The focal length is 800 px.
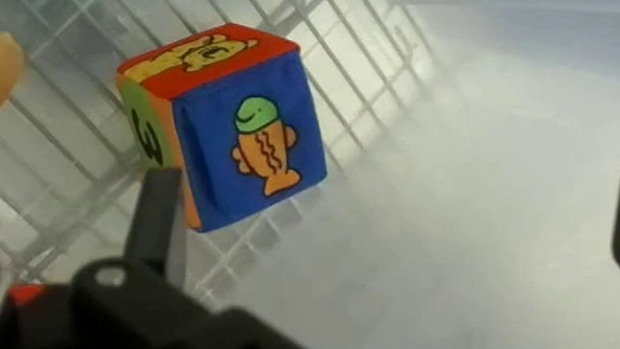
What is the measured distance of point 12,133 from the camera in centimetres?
41.3

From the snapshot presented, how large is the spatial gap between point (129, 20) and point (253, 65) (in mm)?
102

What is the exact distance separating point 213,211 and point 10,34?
0.461ft

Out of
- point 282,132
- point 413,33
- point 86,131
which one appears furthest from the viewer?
point 413,33

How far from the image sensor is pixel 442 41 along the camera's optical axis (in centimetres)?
52.7

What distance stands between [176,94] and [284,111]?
5.3 centimetres

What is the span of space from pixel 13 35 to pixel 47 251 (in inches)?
4.93

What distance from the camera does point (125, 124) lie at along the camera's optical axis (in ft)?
1.455

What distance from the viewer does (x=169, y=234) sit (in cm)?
12.8

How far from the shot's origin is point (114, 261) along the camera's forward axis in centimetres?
11.7

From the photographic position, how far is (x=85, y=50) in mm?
417

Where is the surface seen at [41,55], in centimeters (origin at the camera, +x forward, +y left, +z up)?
(40.6, 14.0, 6.2)

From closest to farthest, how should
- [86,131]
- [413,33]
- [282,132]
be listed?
[282,132] → [86,131] → [413,33]

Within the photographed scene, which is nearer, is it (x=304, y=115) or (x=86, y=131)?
(x=304, y=115)

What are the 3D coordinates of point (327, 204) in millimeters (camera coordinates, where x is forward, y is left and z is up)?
(530, -11, -20)

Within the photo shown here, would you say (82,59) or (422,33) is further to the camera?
(422,33)

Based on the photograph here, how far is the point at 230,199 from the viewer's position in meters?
0.374

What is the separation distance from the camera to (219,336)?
9.5 centimetres

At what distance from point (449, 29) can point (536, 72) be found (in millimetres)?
63

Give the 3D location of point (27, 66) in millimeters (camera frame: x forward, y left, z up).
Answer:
(405, 147, 56)

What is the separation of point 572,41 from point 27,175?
30.0 cm

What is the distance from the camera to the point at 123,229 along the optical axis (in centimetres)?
46.5
